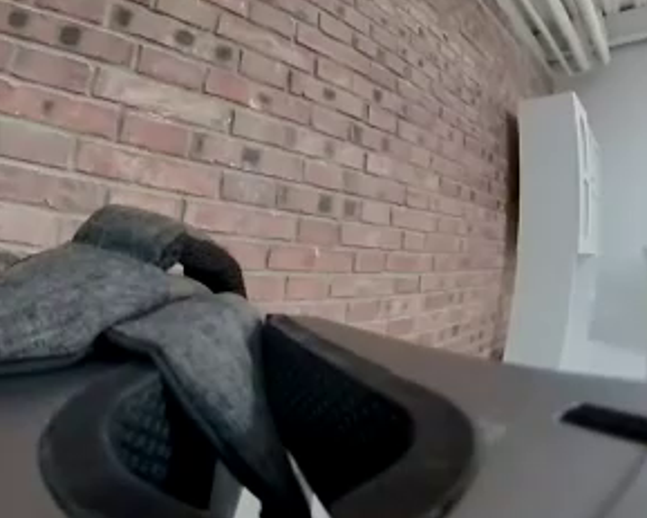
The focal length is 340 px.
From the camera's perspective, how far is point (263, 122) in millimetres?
588

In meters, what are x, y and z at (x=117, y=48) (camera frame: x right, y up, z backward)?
(-0.310, 0.310, -0.381)

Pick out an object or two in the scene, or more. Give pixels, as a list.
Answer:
- grey strap [198,368]

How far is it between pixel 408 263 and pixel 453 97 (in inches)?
23.84

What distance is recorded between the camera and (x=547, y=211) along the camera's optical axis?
1.367m

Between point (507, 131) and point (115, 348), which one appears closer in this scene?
point (115, 348)

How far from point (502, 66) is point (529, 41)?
0.783 metres

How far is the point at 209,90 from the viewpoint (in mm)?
503

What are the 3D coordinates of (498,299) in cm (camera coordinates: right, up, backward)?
(77.1, -20.3, -153.7)

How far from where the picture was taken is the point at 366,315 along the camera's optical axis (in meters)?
0.882

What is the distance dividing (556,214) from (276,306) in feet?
4.149

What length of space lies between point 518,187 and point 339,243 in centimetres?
128.5

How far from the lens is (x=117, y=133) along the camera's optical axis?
1.366ft

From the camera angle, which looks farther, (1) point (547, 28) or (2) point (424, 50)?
(1) point (547, 28)

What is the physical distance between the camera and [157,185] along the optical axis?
478 mm

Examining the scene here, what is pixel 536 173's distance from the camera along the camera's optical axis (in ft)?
4.551

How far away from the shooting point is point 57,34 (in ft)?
1.032

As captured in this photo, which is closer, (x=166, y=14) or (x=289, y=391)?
(x=289, y=391)
